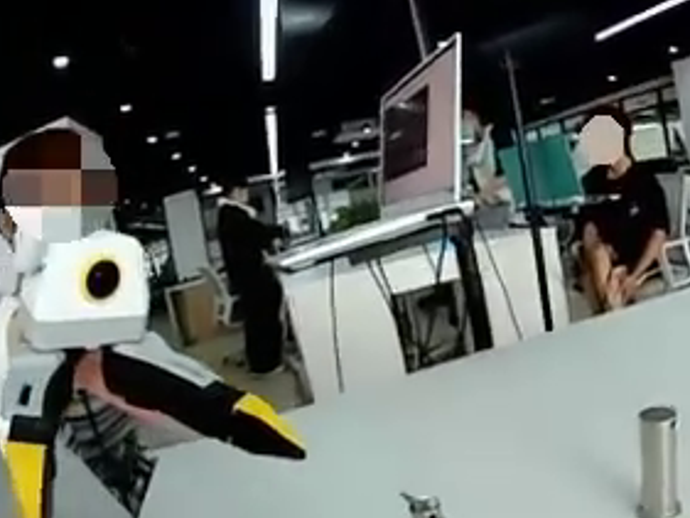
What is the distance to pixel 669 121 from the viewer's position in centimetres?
494.1

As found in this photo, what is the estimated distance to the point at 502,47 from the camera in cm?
179.0

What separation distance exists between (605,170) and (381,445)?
204.9 centimetres

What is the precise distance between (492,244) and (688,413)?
1.796 metres

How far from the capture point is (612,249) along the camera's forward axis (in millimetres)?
2052

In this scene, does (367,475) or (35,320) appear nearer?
(35,320)

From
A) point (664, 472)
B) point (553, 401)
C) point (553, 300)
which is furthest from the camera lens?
point (553, 300)

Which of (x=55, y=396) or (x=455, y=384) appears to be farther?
(x=455, y=384)

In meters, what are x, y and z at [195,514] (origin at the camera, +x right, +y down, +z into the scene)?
(-0.129, 0.194, 0.369)

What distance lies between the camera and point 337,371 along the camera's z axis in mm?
2007

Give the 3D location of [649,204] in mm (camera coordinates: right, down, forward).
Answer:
(1290, -276, 1972)

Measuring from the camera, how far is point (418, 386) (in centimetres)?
53.7

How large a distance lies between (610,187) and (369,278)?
109.4cm

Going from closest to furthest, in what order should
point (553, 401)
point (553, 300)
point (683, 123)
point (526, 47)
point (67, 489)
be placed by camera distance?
point (67, 489), point (553, 401), point (526, 47), point (553, 300), point (683, 123)

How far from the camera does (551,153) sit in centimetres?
174.6

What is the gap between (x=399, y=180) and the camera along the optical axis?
88.1cm

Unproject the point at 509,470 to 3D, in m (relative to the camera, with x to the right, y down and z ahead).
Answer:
(0.109, 0.144, 0.320)

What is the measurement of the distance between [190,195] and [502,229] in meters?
3.646

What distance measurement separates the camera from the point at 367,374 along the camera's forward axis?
201.0 cm

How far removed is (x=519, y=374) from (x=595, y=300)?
1.802 m

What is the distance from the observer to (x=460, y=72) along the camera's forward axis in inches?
26.12

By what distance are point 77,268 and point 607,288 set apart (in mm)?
2154
